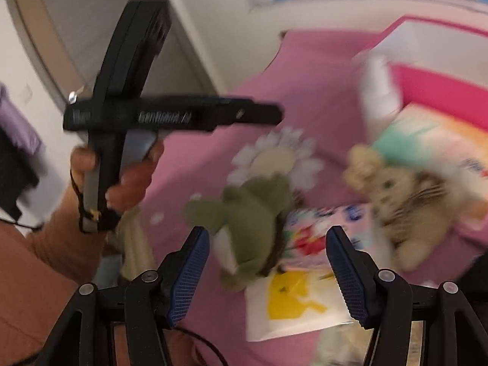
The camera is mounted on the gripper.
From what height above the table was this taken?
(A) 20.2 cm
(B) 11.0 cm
A

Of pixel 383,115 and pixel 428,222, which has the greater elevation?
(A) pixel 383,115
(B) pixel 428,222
A

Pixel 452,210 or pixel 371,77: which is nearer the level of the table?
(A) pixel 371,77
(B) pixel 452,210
B

